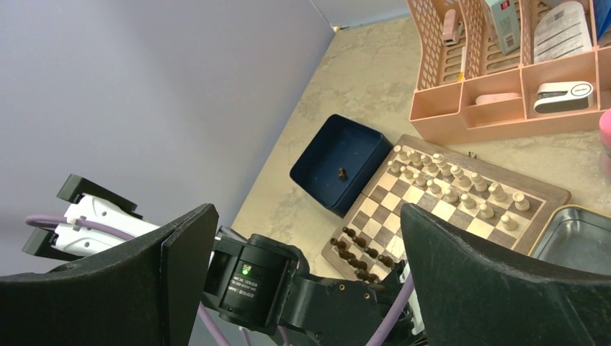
[request] Which one's further back, the surface at (x=496, y=213) or the surface at (x=185, y=119)? Tell me briefly.
[reply] Probably the surface at (x=185, y=119).
[request] Is the gap between the camera and the surface at (x=315, y=118) smaller than 1000 millimeters? Return a boolean.
[reply] true
[request] Is distance camera to the surface at (x=577, y=111) smaller than 900 millimeters? Return a boolean.
[reply] true
[request] Could you estimate how far the surface at (x=153, y=145) is from the camera in millimetres? A rough figure will do. Tell me briefly.
[reply] Roughly 762 millimeters from the viewpoint.
[request] What depth does the camera see the surface at (x=11, y=220) at in millimetres? A rough figure will do. Tell me briefly.
[reply] 623 millimeters from the camera.
